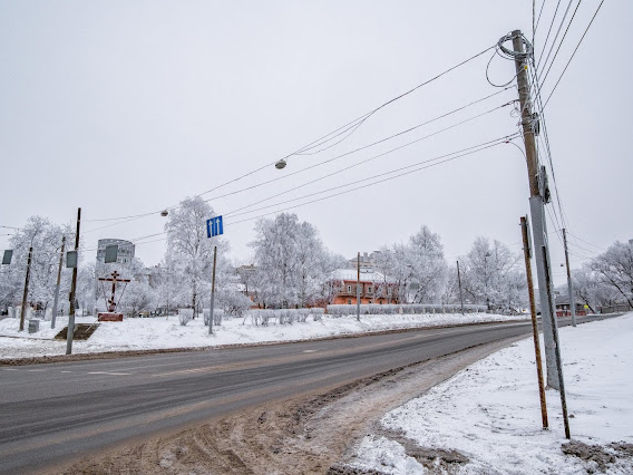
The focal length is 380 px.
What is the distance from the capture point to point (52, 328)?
83.5 feet

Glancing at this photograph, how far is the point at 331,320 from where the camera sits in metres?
31.9

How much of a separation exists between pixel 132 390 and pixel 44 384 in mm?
2565

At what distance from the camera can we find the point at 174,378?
9.84 m

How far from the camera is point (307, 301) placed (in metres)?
48.6

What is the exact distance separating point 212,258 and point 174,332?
1312 cm

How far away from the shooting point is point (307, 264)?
150ft

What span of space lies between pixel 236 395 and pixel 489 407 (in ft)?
16.0

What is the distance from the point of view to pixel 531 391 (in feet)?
23.2

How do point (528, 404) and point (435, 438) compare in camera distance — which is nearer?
point (435, 438)

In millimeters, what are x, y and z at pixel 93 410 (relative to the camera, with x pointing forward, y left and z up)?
(6504, 3867, -3005)

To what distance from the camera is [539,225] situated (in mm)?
7998

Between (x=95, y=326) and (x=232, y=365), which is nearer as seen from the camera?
(x=232, y=365)

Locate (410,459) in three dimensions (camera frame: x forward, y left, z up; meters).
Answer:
(4.12, -1.02, -2.41)

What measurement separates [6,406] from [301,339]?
18.3 metres

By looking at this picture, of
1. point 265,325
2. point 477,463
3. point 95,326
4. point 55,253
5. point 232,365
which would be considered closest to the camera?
point 477,463

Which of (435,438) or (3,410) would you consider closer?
(435,438)

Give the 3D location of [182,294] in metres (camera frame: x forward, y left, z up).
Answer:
(34.31, 12.22, -5.26)

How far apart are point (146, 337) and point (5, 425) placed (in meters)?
17.2

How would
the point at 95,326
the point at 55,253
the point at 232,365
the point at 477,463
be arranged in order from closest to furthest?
the point at 477,463 < the point at 232,365 < the point at 95,326 < the point at 55,253

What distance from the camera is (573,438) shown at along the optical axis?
4.48 metres

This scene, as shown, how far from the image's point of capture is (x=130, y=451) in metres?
4.69

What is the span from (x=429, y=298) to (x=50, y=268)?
47.7 metres
